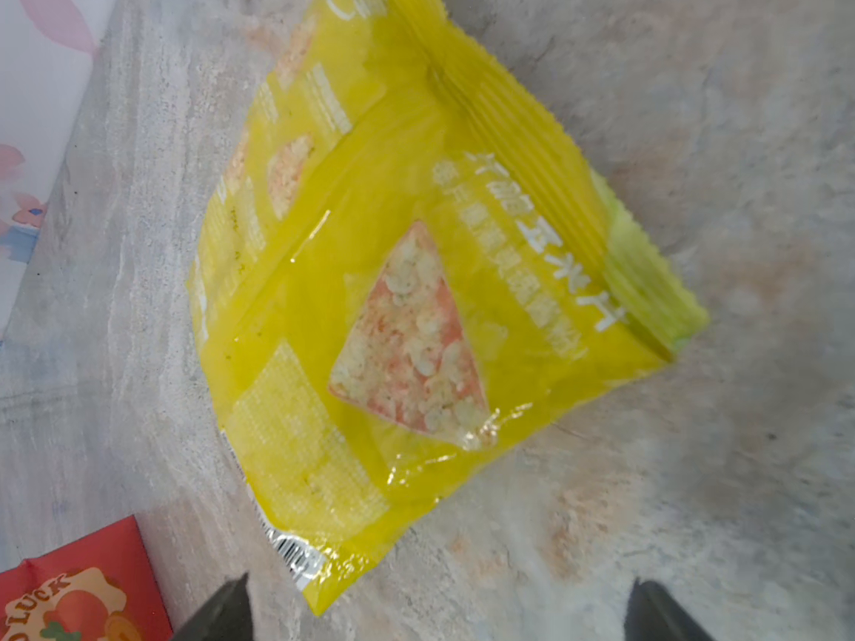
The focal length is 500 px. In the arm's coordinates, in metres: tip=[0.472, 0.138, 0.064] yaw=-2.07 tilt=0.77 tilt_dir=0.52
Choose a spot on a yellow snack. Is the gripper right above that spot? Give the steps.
Yellow snack: at (431, 286)
Spot straight below the gripper: (544, 521)
Gap right in the image ≈ -0.006 m
Gap up in the image ≈ 0.057 m
Image right, in the arm's axes = (cos(yaw), sin(yaw)) = (cos(-2.07), sin(-2.07)) = (-0.479, -0.878)
Image up, in the arm's axes = (-sin(yaw), cos(yaw)) = (0.878, -0.479)
Move = gap right · image right + gap up · image up = -0.006 · (-0.479, -0.878) + 0.057 · (0.878, -0.479) = (0.053, -0.022) m
Goal = tip + move = (0.472, 0.138) + (0.053, -0.022) = (0.525, 0.116) m
Distance to move = √(0.053² + (-0.022)²) = 0.057 m
Lined up (within 0.02 m)? 0.057 ≥ 0.02, so no
